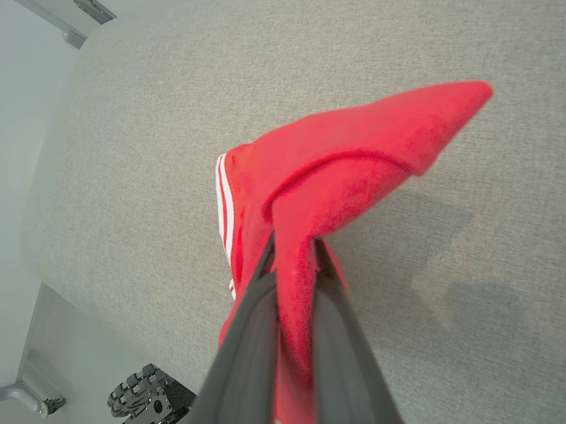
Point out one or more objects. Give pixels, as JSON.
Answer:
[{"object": "red cloth", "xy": [331, 171]}]

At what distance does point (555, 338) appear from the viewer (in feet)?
0.58

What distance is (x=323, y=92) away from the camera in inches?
10.74

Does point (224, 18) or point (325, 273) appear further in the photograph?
point (224, 18)

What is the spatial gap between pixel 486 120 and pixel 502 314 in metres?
0.14

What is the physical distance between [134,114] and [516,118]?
0.42 m

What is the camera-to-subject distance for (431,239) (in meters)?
0.21

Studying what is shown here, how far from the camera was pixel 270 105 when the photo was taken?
0.30 metres

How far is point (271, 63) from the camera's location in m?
0.31

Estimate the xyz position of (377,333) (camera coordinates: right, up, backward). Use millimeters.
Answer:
(72, -92, -221)

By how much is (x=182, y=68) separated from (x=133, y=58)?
0.13 metres

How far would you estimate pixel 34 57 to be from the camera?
0.80m

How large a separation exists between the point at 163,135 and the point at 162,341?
0.25 meters

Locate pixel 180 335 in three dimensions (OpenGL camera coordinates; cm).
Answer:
(-11.1, -13.4, -31.7)

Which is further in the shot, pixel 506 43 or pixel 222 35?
pixel 222 35

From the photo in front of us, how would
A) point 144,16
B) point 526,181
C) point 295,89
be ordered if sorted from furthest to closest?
point 144,16 → point 295,89 → point 526,181

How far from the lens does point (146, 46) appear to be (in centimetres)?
42.7

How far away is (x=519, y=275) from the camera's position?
189 mm
